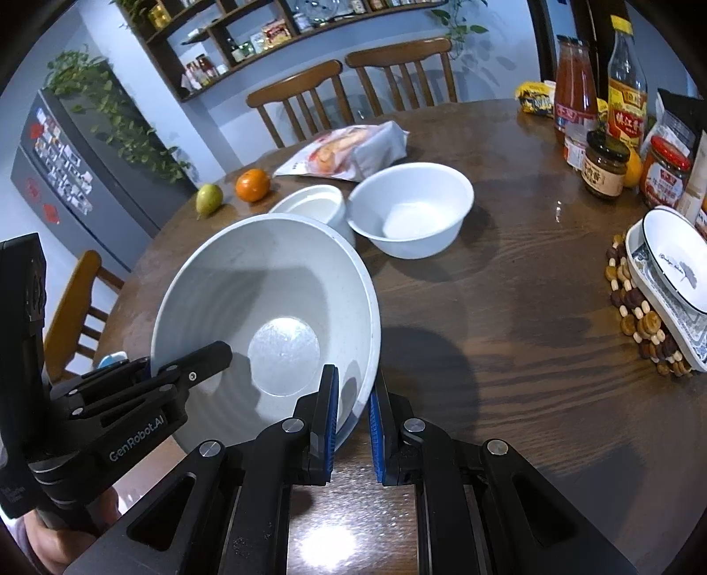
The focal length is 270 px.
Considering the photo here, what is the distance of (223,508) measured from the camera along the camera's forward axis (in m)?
0.055

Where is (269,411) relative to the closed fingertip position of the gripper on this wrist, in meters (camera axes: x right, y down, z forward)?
(-0.053, 0.032, 0.029)

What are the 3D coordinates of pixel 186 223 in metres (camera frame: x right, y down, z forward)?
(-0.376, -0.182, 0.523)

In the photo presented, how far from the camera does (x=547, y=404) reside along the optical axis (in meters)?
0.141

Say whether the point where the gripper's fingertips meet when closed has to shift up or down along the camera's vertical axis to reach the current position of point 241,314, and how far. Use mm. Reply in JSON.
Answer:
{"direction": "up", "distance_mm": 29}

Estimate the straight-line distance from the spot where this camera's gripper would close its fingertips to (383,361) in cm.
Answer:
7.8

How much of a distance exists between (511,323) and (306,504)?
0.665ft

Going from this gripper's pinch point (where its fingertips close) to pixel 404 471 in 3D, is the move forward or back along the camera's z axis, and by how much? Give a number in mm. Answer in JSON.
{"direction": "back", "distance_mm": 64}

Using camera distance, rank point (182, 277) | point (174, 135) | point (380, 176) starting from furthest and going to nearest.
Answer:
point (174, 135) → point (380, 176) → point (182, 277)

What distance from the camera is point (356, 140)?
0.303 m

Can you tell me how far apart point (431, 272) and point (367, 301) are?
137 millimetres

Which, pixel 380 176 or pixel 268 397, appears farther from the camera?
pixel 380 176

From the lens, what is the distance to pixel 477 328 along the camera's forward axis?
0.190m

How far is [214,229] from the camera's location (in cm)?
43.4

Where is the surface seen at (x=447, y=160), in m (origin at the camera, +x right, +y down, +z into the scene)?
(0.132, -0.195, 0.320)

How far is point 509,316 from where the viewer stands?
18.5 cm

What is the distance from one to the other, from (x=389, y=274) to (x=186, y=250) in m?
0.398

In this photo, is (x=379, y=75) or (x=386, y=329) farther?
(x=379, y=75)

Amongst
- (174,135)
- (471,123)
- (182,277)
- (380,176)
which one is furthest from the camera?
(174,135)

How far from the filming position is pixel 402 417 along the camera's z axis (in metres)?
0.085

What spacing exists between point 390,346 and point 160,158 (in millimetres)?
1501

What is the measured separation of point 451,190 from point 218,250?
209 mm

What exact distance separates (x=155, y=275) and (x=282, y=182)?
31.3 centimetres

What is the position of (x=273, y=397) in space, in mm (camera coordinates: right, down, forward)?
(-50, 61, 164)

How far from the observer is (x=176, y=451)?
0.213 metres

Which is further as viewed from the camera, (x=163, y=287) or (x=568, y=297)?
(x=163, y=287)

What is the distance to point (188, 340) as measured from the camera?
157mm
